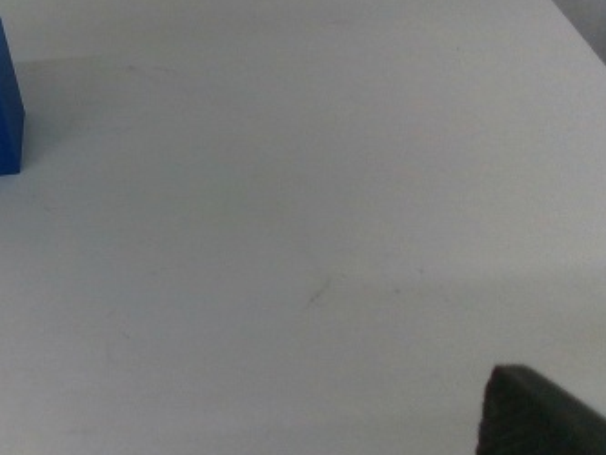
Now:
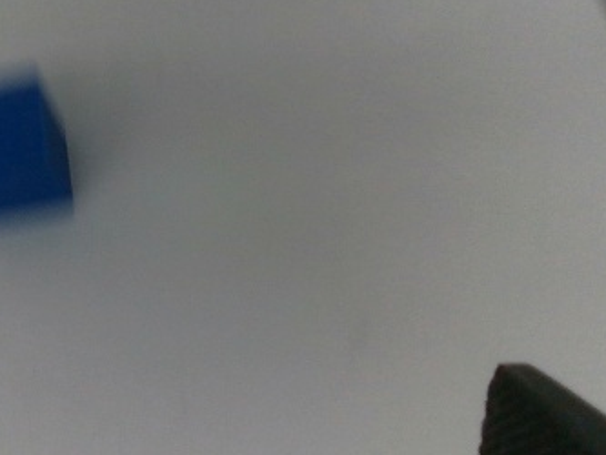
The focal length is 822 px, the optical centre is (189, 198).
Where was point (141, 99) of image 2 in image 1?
[109, 99]
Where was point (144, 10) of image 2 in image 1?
[125, 40]
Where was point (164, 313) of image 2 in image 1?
[103, 268]
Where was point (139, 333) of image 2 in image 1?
[70, 285]
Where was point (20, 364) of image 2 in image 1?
out of view
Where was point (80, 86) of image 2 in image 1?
[50, 90]
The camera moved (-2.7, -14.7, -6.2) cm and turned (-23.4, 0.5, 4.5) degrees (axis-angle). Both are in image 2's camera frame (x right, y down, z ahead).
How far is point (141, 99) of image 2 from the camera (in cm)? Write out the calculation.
In image 1: (109, 99)
Lens distortion: small
Without the rotation = (109, 99) rotated by (23.4, -0.5, -4.5) degrees = (66, -273)
Parallax in y = -273 - 99 = -372 px
Pixels from centre = -273 - 198 = -471 px
Depth = (focal length * move down - pixels from centre * move ahead) / parallax = (822 * (-14.7) - (-471) * (-6.2)) / (-372) = (-12083.4 - 2920.2) / (-372) = -15003.6 / (-372) = 40.3 cm
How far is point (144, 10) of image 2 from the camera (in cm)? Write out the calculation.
In image 1: (125, 40)
Lens distortion: small
Without the rotation = (125, 40) rotated by (23.4, -0.5, -4.5) degrees = (76, -355)
Parallax in y = -355 - 10 = -365 px
Pixels from centre = -355 - 198 = -553 px
Depth = (focal length * move down - pixels from centre * move ahead) / parallax = (822 * (-14.7) - (-553) * (-6.2)) / (-365) = (-12083.4 - 3428.6) / (-365) = -15512 / (-365) = 42.5 cm
